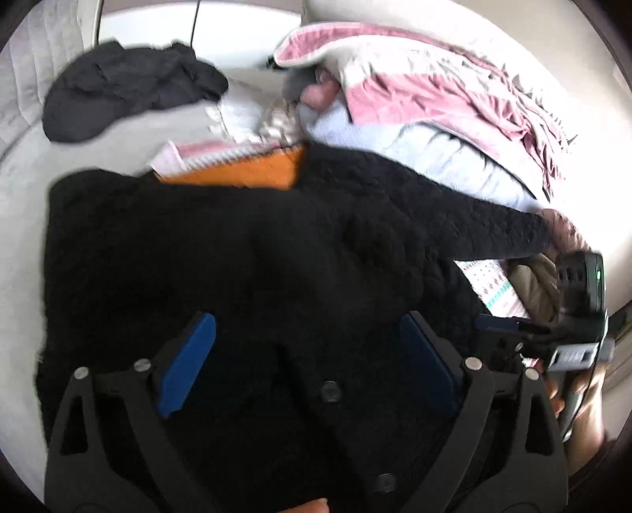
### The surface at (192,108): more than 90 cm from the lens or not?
no

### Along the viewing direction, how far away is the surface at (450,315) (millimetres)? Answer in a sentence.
The surface at (450,315) is at a depth of 262 mm.

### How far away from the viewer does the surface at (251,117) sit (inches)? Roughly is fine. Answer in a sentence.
The estimated depth of the surface at (251,117) from the camera is 20 in.

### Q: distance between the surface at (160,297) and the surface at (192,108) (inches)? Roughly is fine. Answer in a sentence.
The surface at (160,297) and the surface at (192,108) sit about 21 in from each other.

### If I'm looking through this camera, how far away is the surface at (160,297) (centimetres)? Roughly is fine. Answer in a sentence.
From the viewpoint of this photo, the surface at (160,297) is 18 cm away.

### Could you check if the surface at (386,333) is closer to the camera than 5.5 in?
no

